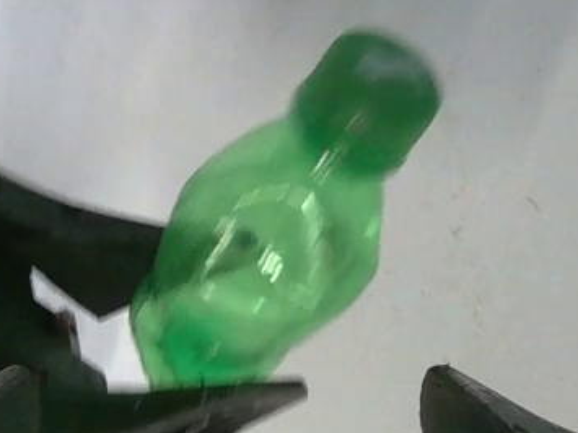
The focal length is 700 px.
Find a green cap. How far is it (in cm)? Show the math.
Pixel: (370, 82)
Edges: (326, 160), (406, 45)
Size in pixels = sqrt((406 - 326)**2 + (160 - 45)**2) = 140 px
Physical size ~ 3.5 cm
Depth = focal length * physical size / size in pixels = 700 * 3.5 / 140 = 17.5 cm
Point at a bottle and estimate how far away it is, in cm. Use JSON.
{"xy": [267, 256], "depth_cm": 20.3}
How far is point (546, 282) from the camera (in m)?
0.310
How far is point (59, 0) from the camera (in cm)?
53.9
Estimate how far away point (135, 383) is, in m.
0.498
